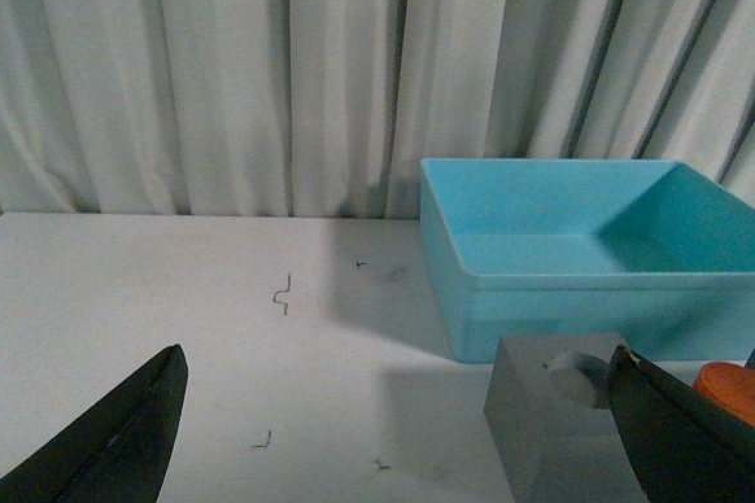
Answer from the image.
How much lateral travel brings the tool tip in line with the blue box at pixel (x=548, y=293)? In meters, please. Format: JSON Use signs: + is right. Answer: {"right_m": 0.158}
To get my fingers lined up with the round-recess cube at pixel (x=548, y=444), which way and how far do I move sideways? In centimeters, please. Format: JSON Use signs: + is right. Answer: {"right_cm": 11.3}
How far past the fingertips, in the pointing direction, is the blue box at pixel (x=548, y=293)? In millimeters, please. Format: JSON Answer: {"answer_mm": 258}
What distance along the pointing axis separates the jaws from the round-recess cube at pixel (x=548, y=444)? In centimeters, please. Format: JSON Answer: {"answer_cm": 12.3}
